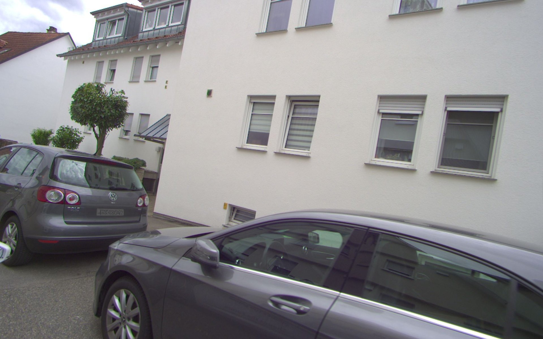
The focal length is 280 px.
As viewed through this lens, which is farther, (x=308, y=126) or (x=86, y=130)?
(x=86, y=130)

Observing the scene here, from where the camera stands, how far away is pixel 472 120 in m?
4.72

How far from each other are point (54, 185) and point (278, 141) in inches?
163

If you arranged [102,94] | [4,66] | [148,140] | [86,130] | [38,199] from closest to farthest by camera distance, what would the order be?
[38,199], [148,140], [102,94], [86,130], [4,66]

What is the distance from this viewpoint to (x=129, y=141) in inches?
532

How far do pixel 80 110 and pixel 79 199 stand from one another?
898 cm

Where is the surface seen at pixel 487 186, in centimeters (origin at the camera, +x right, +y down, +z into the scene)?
(334, 14, 434)

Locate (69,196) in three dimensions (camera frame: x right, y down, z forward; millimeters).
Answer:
(-2599, 238, 3562)

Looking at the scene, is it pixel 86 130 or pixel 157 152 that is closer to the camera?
pixel 157 152

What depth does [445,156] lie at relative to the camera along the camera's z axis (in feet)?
15.8

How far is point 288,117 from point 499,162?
3939 millimetres

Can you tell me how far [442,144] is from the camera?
480 cm

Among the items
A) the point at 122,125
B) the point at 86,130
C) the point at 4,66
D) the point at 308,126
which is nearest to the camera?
the point at 308,126

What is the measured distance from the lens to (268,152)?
644 cm

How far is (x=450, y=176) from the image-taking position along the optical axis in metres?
4.59

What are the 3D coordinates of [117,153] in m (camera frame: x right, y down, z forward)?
(-7.79, -1.13, 13.96)

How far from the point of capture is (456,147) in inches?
187

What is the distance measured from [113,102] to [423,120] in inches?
435

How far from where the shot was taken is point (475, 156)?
15.1 ft

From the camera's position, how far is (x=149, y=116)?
13.1 m

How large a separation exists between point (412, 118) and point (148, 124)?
37.6ft

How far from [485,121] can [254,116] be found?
4658 mm
